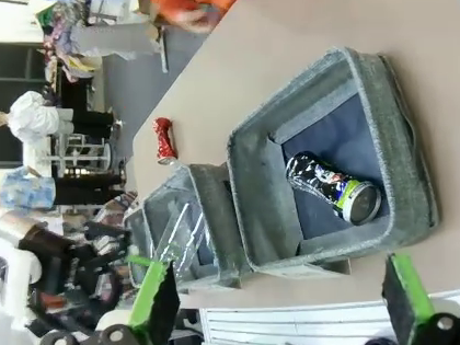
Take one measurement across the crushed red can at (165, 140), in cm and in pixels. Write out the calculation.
Real size ~ 12.7 cm
Edge pixels: (162, 117), (168, 164)
Size in pixels = sqrt((168 - 162)**2 + (164 - 117)**2) = 47 px
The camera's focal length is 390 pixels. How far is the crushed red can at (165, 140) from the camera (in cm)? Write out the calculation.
Depth = focal length * real size / size in pixels = 390 * 12.7 / 47 = 105.4 cm
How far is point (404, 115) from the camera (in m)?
0.416
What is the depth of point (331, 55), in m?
0.435
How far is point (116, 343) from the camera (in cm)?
9.4
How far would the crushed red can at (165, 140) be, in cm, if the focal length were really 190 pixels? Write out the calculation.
Depth = focal length * real size / size in pixels = 190 * 12.7 / 47 = 51.3 cm
